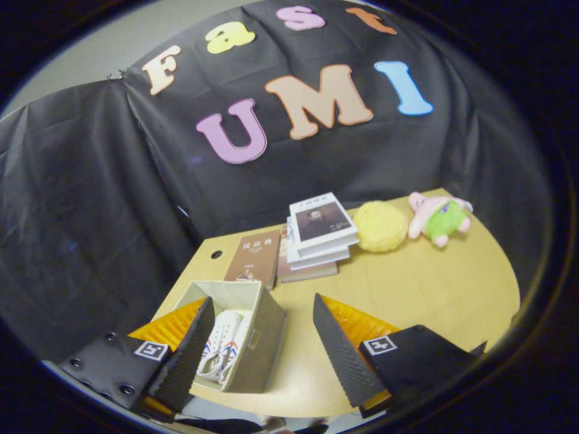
<question>Which is more close to camera, the beige fabric storage box @ (260, 343) or the yellow round plush @ (379, 225)?
(A) the beige fabric storage box
(B) the yellow round plush</question>
<answer>A</answer>
<question>Which one's further back, the spot at (236, 140) or the spot at (307, 227)?
(A) the spot at (307, 227)
(B) the spot at (236, 140)</question>
<answer>B</answer>
<question>I'm wondering how far the yellow round plush @ (379, 225) is from the beige fabric storage box @ (260, 343).
(A) 42.7 centimetres
(B) 79.3 centimetres</question>
<answer>A</answer>
<question>Has the spot at (313, 328) got more than 60 centimetres of space between it and the camera?
(A) Yes
(B) No</question>
<answer>B</answer>
<question>The spot at (341, 227) to the spot at (313, 328), how far?
(A) 61.6 centimetres
(B) 14.7 centimetres
(C) 30.1 centimetres
(D) 126.0 centimetres</question>
<answer>C</answer>
